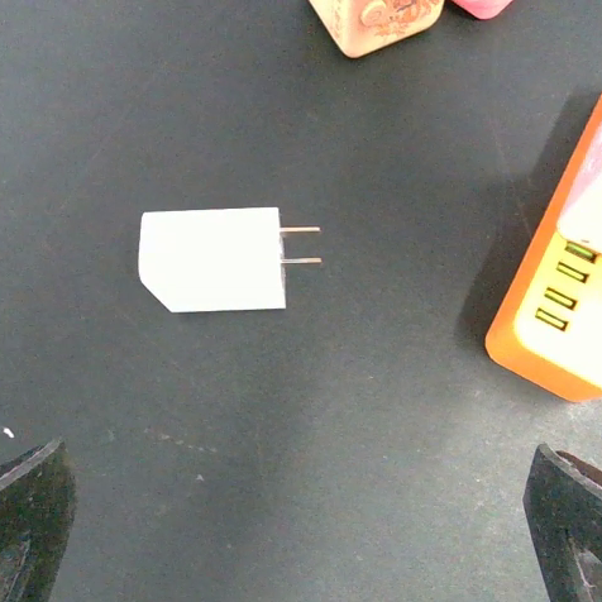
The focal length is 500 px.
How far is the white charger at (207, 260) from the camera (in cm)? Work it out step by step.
Physical size ≈ 5.3 cm
Edges: (138, 263), (284, 258)
Size in pixels = √((284 − 138)² + (263 − 258)²) = 146 px
Depth = focal length × physical size / size in pixels = 500 × 5.3 / 146 = 18.2 cm
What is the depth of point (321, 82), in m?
0.255
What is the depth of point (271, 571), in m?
0.193
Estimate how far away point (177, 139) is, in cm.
24.9
